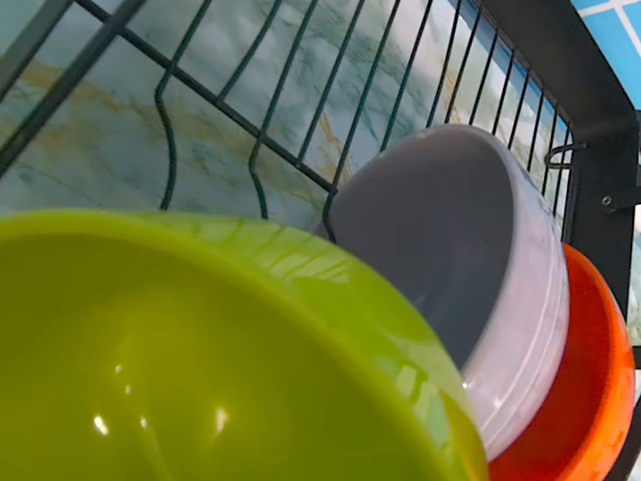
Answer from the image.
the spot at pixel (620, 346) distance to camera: 198 millimetres.
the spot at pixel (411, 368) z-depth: 81 millimetres.
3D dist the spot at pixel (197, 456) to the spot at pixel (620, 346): 144 millimetres.
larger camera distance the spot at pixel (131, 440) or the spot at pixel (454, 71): The spot at pixel (454, 71).
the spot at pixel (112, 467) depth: 144 millimetres.
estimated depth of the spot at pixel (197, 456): 145 millimetres.
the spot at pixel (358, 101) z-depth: 292 millimetres.
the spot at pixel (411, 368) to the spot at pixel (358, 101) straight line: 226 millimetres.
